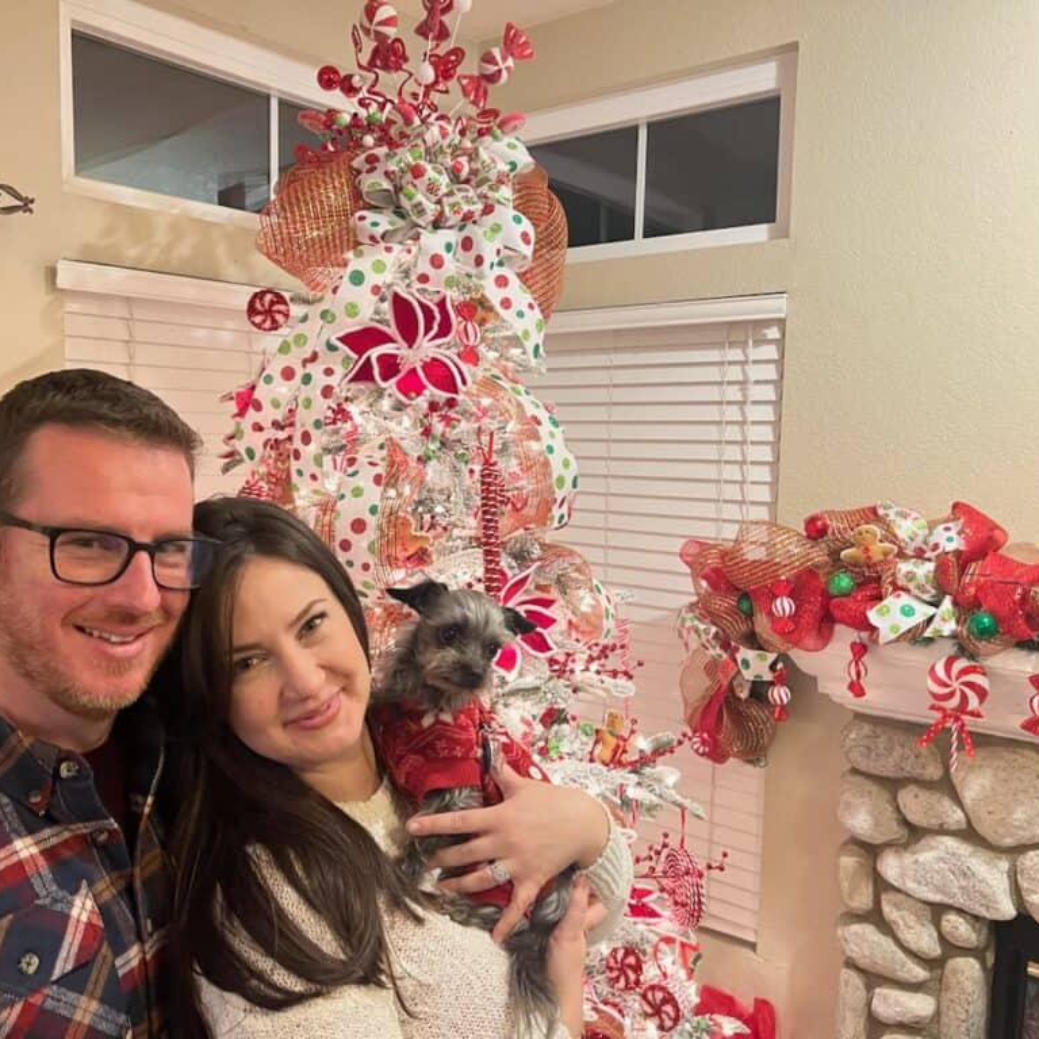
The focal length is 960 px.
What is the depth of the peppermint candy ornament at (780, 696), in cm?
251.4
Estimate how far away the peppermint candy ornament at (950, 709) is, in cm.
213.7
